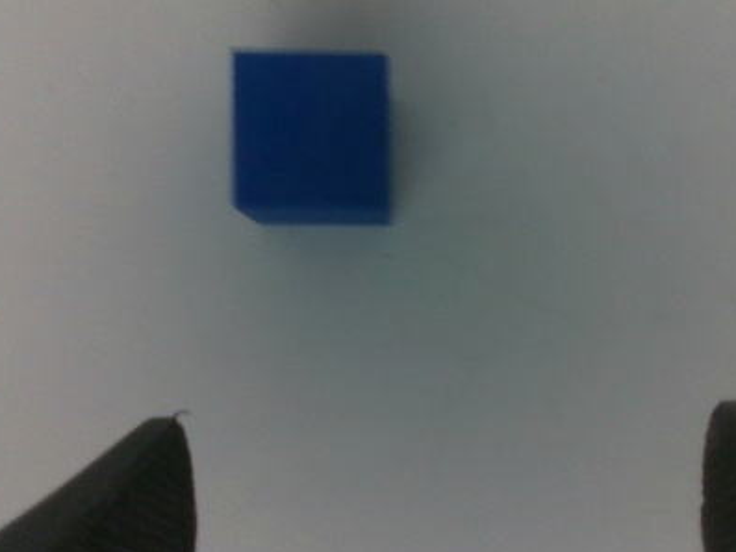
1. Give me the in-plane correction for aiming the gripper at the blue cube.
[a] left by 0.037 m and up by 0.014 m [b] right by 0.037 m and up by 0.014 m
[a] left by 0.037 m and up by 0.014 m
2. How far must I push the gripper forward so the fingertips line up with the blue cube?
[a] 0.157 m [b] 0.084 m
[a] 0.157 m
